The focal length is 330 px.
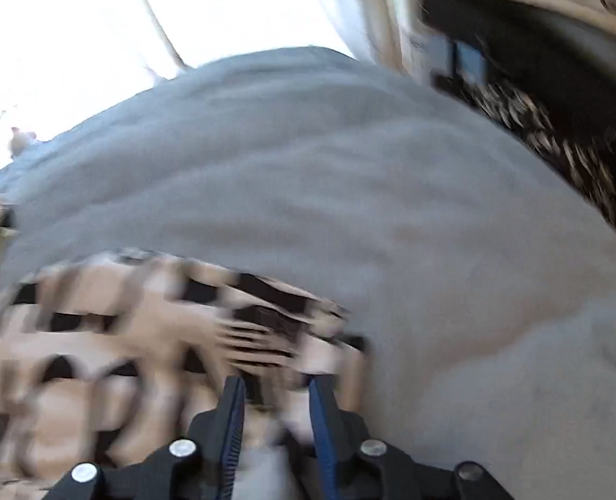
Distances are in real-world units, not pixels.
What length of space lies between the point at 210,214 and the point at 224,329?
0.183 m

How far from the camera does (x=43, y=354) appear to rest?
17.9 centimetres

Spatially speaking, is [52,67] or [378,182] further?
[52,67]

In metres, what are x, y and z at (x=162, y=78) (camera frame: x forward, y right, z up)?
(1.005, -0.504, 0.649)

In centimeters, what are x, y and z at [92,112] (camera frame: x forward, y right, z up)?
(100.1, -80.4, 57.5)

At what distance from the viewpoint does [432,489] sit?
0.060 meters

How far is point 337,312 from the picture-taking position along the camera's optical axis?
0.233 meters

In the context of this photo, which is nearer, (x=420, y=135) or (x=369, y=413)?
(x=369, y=413)

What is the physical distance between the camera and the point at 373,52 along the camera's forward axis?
103.6 centimetres

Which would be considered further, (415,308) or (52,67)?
(52,67)

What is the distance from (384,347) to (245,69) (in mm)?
793

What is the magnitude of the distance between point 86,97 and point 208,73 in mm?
592

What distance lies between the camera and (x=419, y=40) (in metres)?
0.940

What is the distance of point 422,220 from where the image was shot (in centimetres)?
30.4

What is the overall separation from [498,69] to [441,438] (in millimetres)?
920

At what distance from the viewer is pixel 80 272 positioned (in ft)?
0.757

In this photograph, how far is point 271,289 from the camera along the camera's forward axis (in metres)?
0.228
